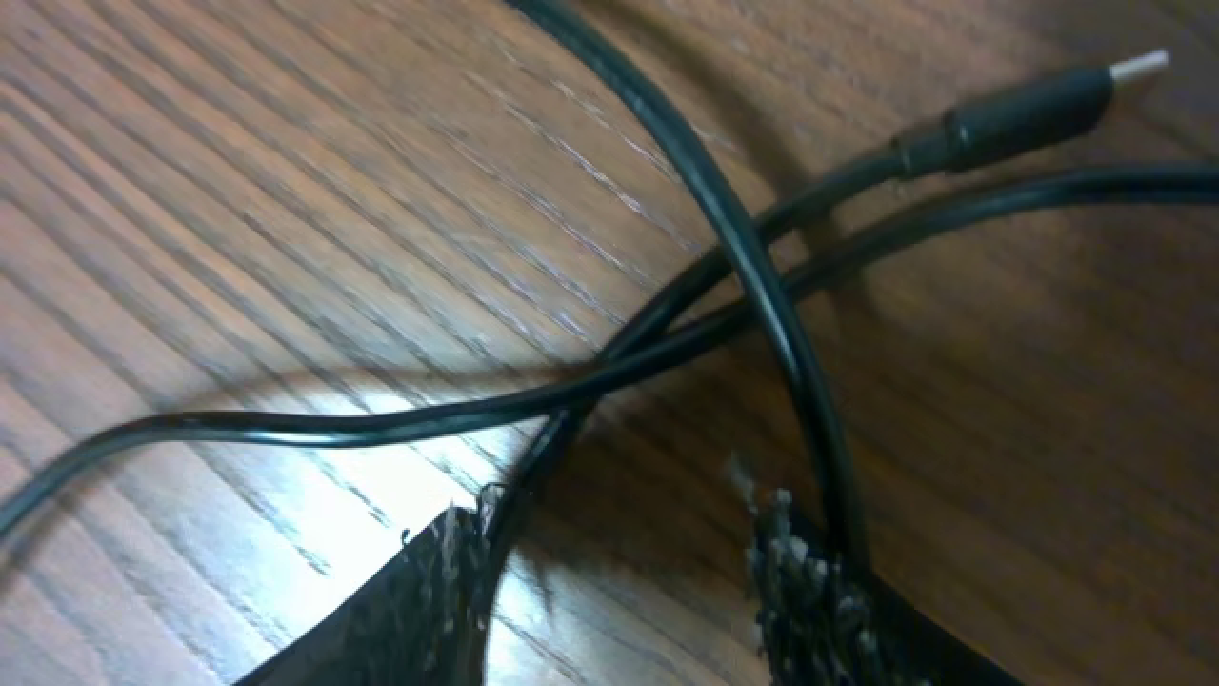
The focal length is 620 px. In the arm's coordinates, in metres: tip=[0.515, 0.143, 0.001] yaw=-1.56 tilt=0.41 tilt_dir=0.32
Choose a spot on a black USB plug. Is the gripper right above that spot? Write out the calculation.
Black USB plug: at (1042, 113)
Going straight down, the gripper lands at: (610, 545)
Offset right in the picture ≈ 0.061 m
Offset up in the picture ≈ 0.066 m
Picture right, in the arm's axes = (cos(yaw), sin(yaw)) = (cos(-1.56), sin(-1.56)) = (0.011, -1.000)
Picture up, in the arm's axes = (-sin(yaw), cos(yaw)) = (1.000, 0.011)
Move = offset right × picture right + offset up × picture up = 0.061 × (0.011, -1.000) + 0.066 × (1.000, 0.011) = (0.067, -0.060) m
Target = tip + move = (0.515, 0.143) + (0.067, -0.060) = (0.582, 0.083) m
Distance to move = √(0.067² + (-0.060)²) = 0.090 m
Lined up (within 0.02 m)? 0.090 ≥ 0.02, so no
